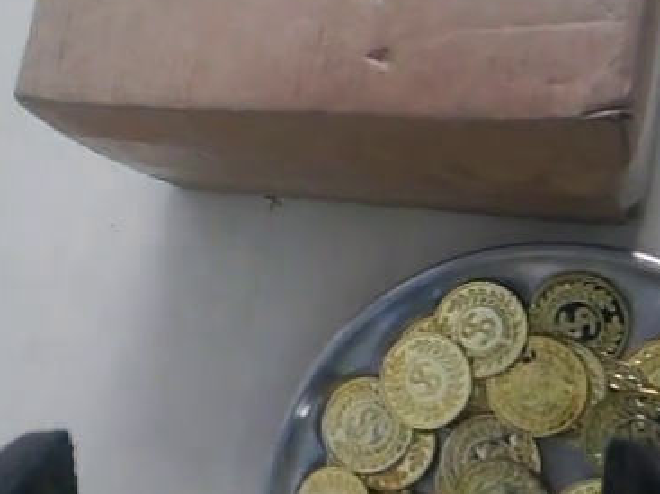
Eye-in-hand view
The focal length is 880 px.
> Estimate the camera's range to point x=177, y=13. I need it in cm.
27.7 centimeters.
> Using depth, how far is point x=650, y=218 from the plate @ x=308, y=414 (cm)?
They're about 14.2 centimeters apart.
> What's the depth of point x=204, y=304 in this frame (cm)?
It's 37.2 centimeters away.
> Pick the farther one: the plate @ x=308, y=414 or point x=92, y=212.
That would be point x=92, y=212.
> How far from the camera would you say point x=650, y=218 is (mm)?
Looks like 309 millimeters.
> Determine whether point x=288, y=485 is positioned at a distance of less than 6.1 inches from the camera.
No.
